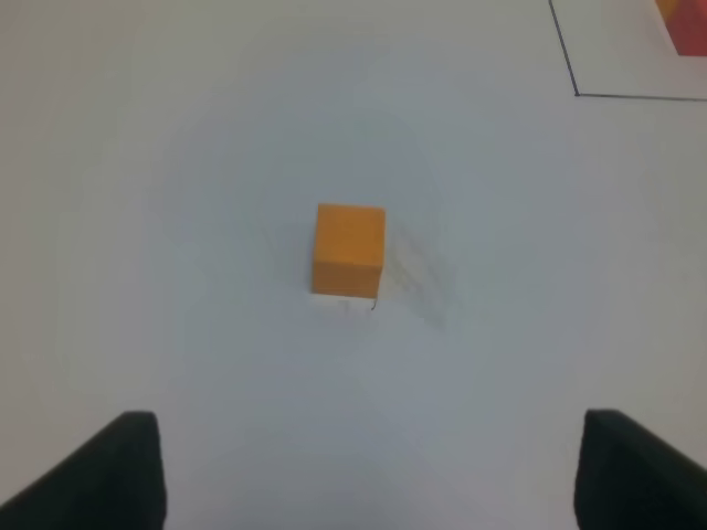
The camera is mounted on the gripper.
The loose orange cube located at (x=348, y=250) has a depth from the camera of three hundred fifty-nine millimetres.
Of the spot at (x=272, y=64) and the spot at (x=392, y=374), the one sitting further away is the spot at (x=272, y=64).
distance from the loose orange cube located at (x=348, y=250) to the spot at (x=662, y=187) is roughly two hundred thirty-three millimetres
The picture puts the spot at (x=662, y=187) at a depth of four hundred fifty-three millimetres.
The spot at (x=384, y=388) lies at roughly three hundred seventy millimetres from the camera.
